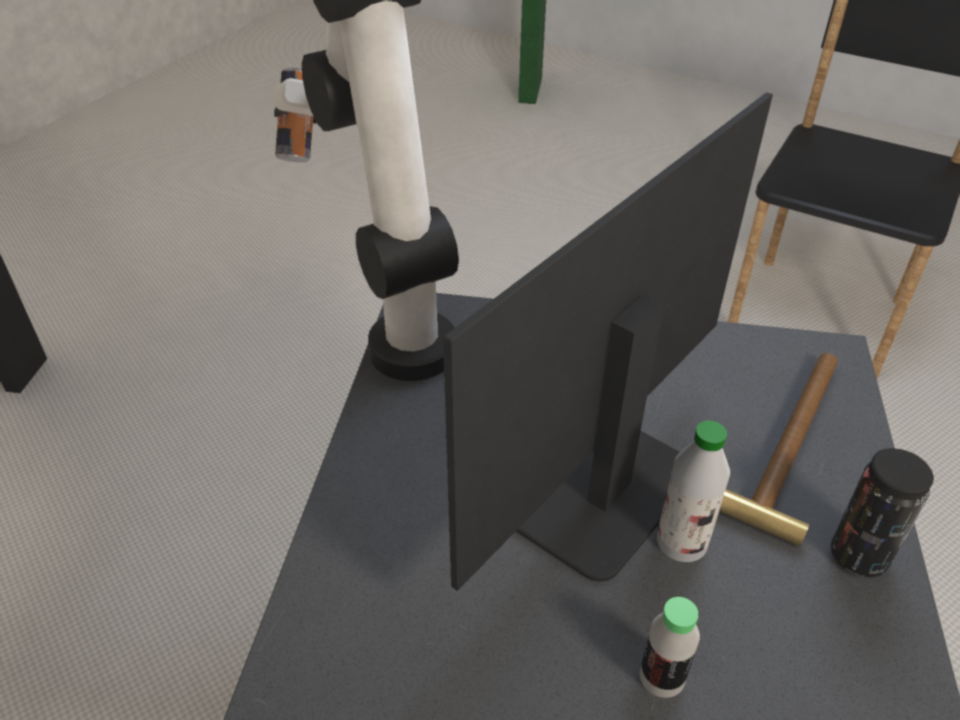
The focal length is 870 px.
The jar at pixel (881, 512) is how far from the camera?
87 centimetres from the camera.
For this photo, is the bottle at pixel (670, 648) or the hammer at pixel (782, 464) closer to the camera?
The bottle sits closer.
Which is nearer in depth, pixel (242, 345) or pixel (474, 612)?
pixel (474, 612)
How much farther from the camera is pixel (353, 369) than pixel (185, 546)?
Looks like 42 centimetres.
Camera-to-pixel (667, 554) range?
Somewhere near 96 centimetres.
